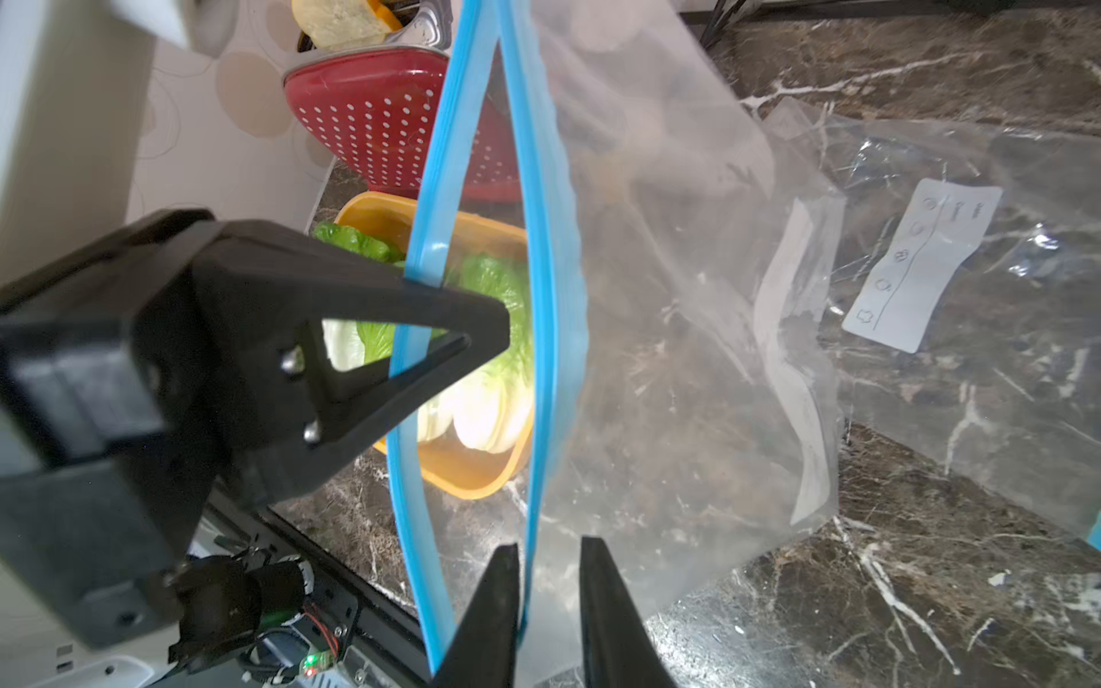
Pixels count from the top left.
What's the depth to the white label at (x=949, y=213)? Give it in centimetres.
32.7 centimetres or so.
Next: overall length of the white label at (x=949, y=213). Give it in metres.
It's 0.145 metres long.
